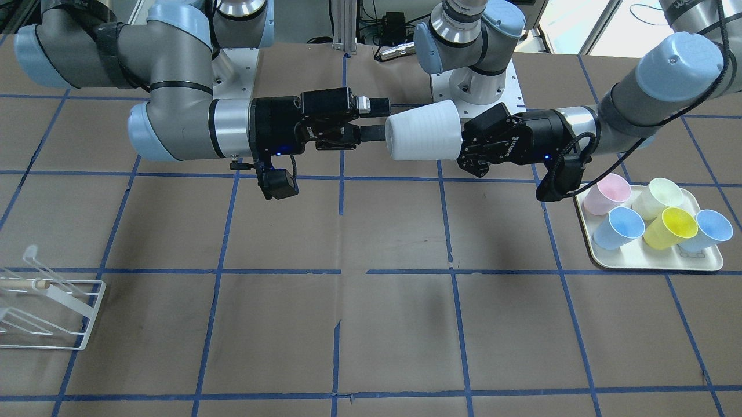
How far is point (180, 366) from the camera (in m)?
0.746
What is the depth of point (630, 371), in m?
0.779
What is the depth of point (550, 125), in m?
0.548
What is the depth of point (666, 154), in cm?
104.6
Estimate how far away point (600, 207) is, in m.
0.908
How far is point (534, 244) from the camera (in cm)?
90.4
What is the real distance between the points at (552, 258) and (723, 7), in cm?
52.7
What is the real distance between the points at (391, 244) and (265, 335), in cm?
31.9
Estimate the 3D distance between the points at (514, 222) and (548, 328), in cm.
24.6
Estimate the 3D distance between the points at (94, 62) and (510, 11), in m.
0.850
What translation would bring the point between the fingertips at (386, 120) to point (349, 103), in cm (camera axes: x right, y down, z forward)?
-4.5, -0.3, -7.1
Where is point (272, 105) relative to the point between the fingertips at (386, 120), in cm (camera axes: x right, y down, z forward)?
-14.2, -1.1, -3.4
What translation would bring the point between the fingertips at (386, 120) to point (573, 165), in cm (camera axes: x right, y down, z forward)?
23.3, 6.3, -2.8
